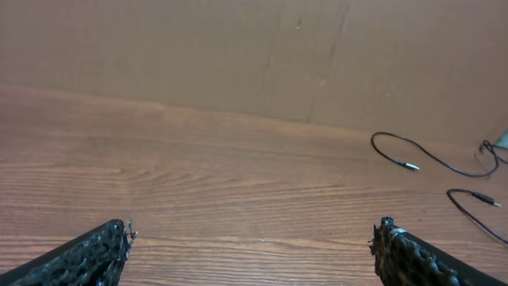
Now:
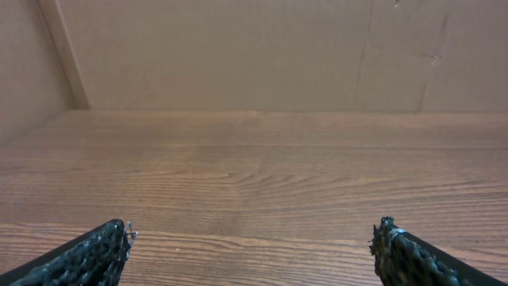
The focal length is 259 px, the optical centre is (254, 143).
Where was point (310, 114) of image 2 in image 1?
[215, 114]
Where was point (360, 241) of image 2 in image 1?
[242, 238]
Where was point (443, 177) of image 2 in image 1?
[316, 181]
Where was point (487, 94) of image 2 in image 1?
[356, 114]
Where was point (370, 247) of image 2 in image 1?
[250, 242]
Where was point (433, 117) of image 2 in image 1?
[318, 128]
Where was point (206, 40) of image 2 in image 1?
[108, 19]
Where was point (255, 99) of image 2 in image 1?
[160, 91]
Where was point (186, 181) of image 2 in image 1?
[66, 176]
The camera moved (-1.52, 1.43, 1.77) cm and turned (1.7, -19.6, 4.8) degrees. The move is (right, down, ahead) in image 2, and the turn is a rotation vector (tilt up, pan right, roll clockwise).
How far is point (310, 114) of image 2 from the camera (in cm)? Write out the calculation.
Match in image 1: (215, 114)
Lens distortion: small
With the camera's turn undone = (215, 114) rotated by (-1.7, 19.6, -4.8) degrees = (302, 121)
Parallax in x = 302 − 310 = -8 px, too small to triangulate
Estimated depth ≈ 59.8 cm
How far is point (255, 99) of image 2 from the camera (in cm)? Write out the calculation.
Match in image 1: (160, 91)
Lens distortion: small
With the camera's turn undone = (160, 91) rotated by (-1.7, 19.6, -4.8) degrees = (249, 106)
Parallax in y = 106 − 99 = 7 px, too small to triangulate
Estimated depth ≈ 61.9 cm
